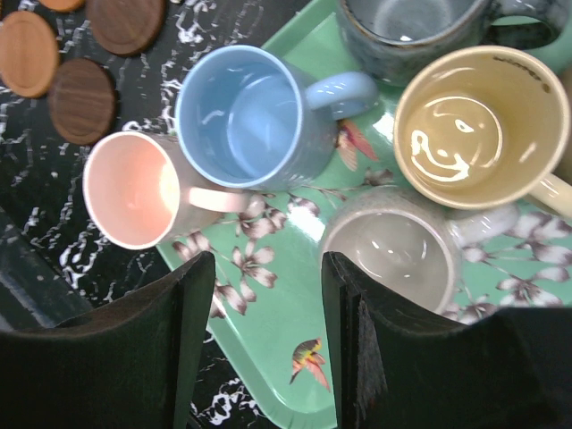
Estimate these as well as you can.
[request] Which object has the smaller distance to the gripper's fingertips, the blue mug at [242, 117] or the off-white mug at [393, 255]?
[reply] The off-white mug.
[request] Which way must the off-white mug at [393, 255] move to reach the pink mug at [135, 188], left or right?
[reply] Left.
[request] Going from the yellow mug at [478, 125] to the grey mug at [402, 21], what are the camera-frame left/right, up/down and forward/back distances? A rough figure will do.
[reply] Left by 5 centimeters, up by 8 centimeters, forward by 1 centimeter.
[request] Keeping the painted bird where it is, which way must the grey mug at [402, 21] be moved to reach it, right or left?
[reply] Left.
